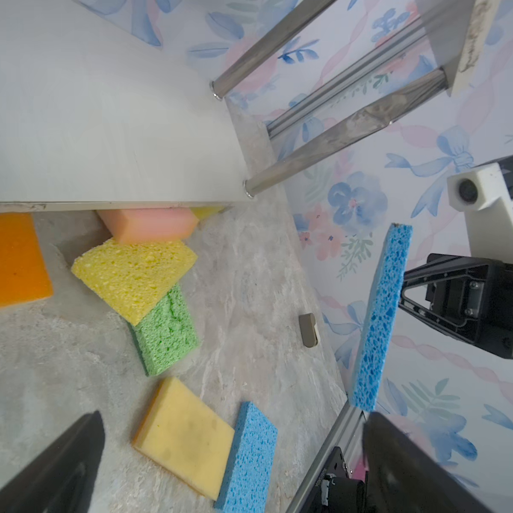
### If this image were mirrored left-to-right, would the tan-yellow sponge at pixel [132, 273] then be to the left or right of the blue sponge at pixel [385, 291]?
right

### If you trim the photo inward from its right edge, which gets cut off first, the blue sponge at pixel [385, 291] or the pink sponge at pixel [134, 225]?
the blue sponge

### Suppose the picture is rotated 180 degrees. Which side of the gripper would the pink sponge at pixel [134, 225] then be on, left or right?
right

